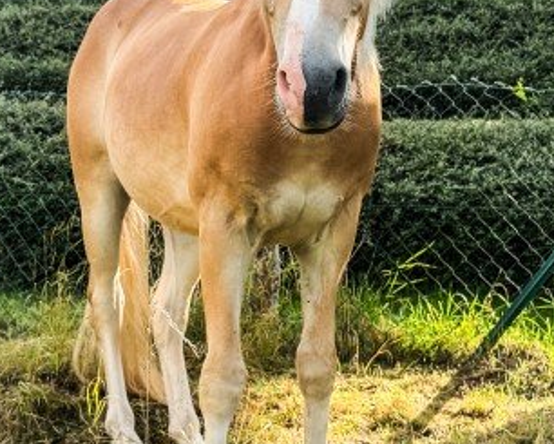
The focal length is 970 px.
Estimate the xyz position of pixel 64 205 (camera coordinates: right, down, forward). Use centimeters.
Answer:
(-125, -10, 572)

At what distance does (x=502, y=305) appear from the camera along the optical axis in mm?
5279

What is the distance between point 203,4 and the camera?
3.96 meters

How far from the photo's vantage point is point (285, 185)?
267 centimetres

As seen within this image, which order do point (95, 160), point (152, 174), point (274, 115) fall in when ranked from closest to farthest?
point (274, 115) < point (152, 174) < point (95, 160)

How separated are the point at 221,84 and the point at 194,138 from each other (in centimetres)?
19

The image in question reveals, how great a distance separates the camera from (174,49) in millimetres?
3475

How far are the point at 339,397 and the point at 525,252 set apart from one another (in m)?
1.95

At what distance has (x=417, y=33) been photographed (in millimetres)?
7969

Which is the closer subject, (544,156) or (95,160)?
(95,160)

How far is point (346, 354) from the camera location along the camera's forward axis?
4440mm

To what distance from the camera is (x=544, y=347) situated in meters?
4.33

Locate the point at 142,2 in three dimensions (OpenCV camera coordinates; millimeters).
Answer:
(-603, -979, 4299)

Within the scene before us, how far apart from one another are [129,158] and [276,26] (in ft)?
4.18

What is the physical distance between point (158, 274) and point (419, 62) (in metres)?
3.59

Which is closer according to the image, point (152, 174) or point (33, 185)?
point (152, 174)

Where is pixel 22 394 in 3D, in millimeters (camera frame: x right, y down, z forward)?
(-995, 672, 3823)

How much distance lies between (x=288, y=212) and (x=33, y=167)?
3.41 m

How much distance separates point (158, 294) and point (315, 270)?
4.17 ft

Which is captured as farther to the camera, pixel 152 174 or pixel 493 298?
pixel 493 298

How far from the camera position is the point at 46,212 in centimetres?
570

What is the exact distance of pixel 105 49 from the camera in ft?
13.9

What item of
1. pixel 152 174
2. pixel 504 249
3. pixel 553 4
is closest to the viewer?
pixel 152 174
